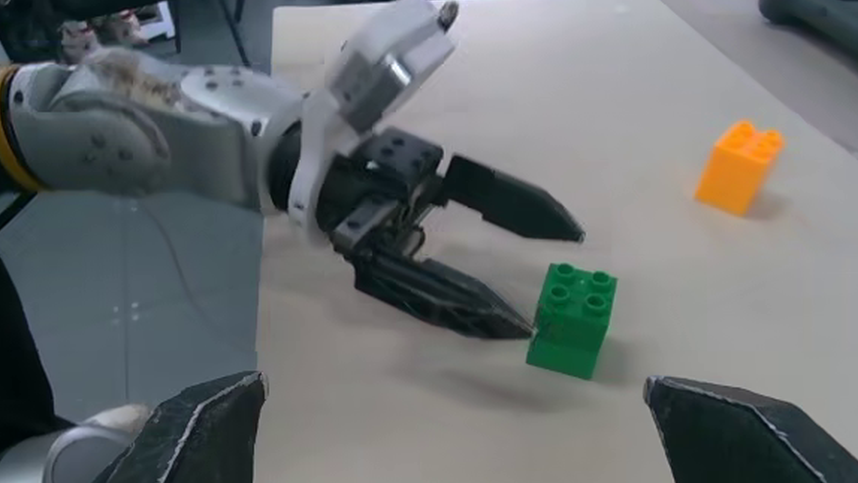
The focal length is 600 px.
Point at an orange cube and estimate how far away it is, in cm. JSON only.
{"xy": [743, 154], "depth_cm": 32.8}
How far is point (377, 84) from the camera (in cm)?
22.1
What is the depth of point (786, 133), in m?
0.406
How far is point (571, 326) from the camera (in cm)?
24.9
